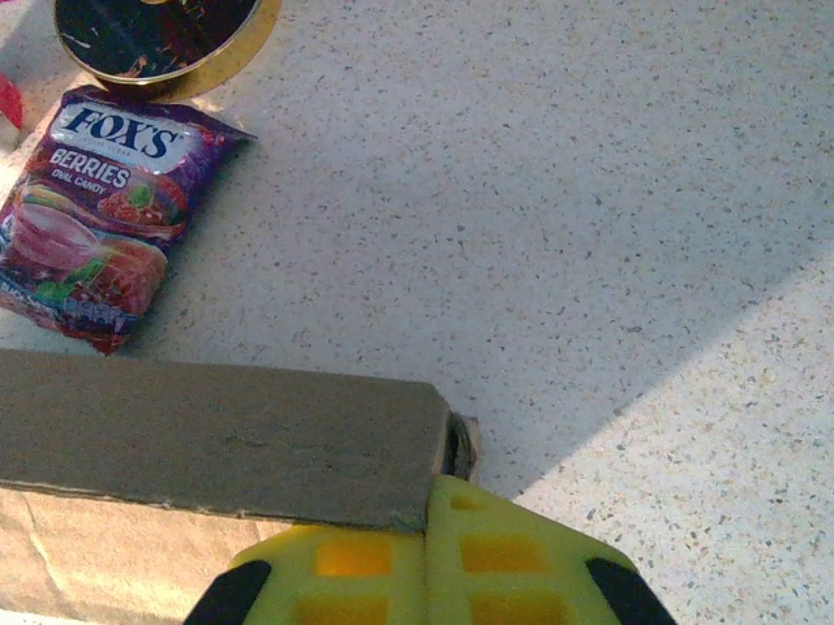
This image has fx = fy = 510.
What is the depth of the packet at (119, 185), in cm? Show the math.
Physical size ≈ 14.9 cm
Endpoints: (42, 326), (163, 106)
Apparent size = √((163 - 42)² + (326 - 106)²) = 251 px
Distance = focal length · physical size / apparent size = 510 · 14.9 / 251 = 30.3 cm
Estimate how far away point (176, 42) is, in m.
0.323
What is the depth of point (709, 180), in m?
0.278
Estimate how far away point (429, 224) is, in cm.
29.4
